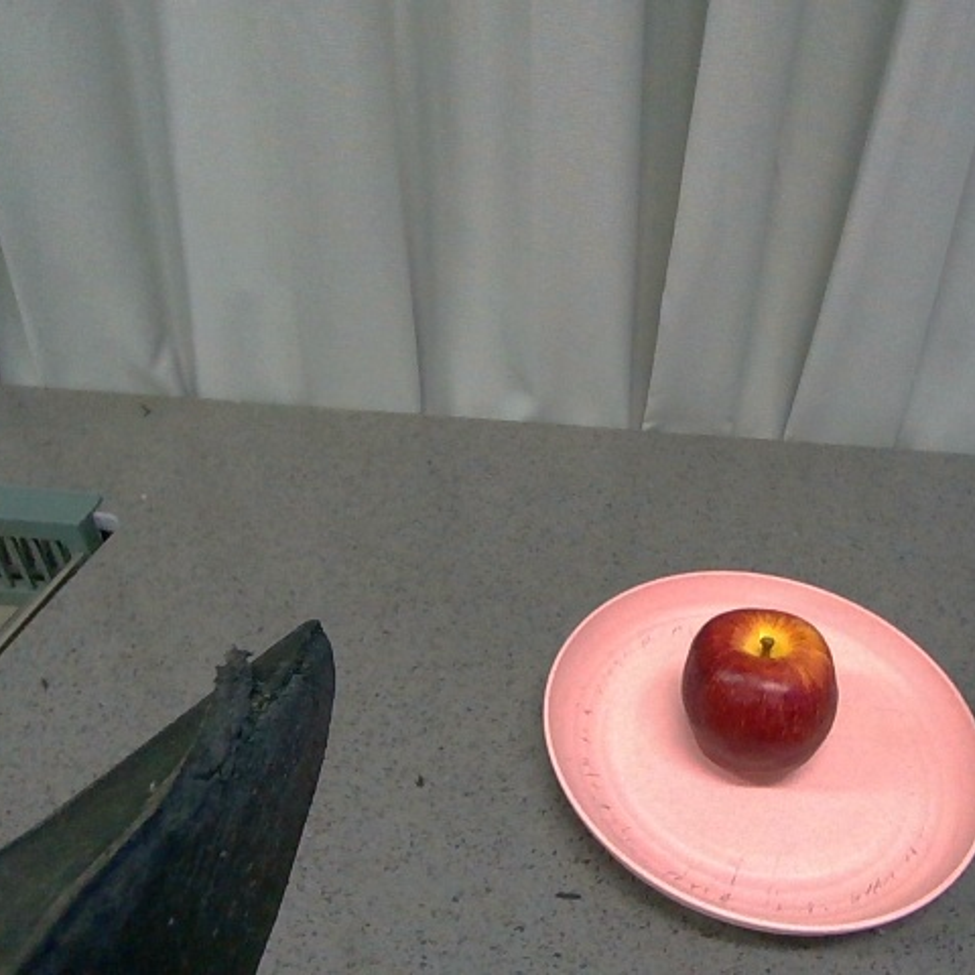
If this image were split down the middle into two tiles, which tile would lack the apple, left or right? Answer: left
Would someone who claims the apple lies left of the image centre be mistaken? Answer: yes
